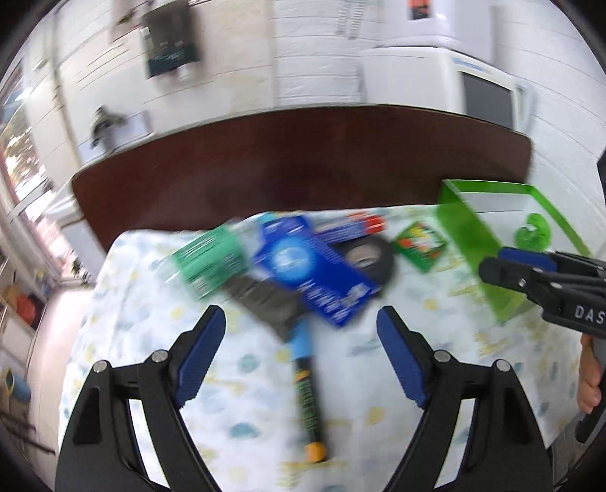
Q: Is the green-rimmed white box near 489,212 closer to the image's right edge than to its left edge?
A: Yes.
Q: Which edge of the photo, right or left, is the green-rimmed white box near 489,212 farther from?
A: Left.
